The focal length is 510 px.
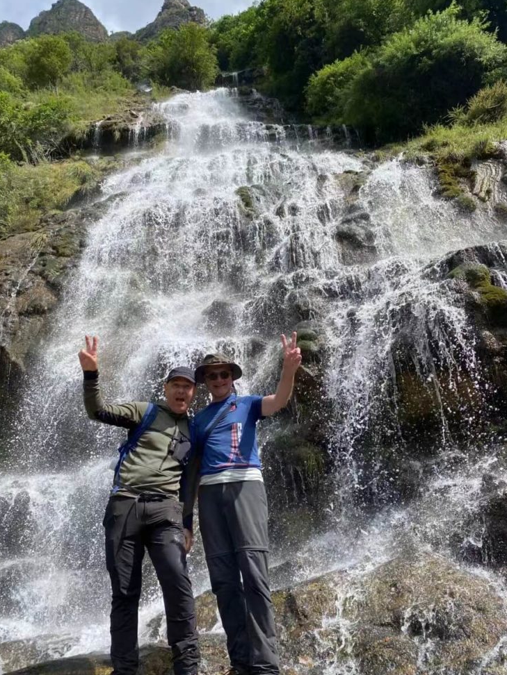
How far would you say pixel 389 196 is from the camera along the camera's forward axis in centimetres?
1153

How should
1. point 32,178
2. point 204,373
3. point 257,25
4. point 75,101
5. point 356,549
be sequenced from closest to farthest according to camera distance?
point 204,373, point 356,549, point 32,178, point 75,101, point 257,25

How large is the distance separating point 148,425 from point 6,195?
43.0 feet

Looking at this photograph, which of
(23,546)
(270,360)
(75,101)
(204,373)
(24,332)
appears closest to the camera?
(204,373)

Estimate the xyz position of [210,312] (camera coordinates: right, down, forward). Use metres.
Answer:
(-0.81, -0.46, 9.56)

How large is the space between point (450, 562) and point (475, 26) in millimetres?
15861

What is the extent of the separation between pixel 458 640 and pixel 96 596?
377 cm

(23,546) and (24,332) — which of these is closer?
(23,546)

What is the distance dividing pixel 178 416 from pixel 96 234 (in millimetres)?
10054

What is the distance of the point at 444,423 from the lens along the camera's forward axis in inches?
235

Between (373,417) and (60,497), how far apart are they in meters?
4.27

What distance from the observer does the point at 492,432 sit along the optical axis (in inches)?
227

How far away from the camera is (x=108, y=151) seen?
19.6 m

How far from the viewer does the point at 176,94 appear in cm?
2508

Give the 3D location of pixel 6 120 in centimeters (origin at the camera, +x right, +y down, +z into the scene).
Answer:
(-831, -731, 1721)

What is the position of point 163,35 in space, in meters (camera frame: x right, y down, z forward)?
(-5.31, -17.88, 30.37)

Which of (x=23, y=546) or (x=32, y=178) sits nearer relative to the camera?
(x=23, y=546)

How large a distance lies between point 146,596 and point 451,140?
40.6 ft

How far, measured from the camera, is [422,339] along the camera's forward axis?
21.3ft

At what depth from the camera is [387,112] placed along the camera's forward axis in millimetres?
16037

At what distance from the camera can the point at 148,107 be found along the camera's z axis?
22.9 meters

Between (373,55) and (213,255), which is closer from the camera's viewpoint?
(213,255)

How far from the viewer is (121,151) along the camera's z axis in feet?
63.9
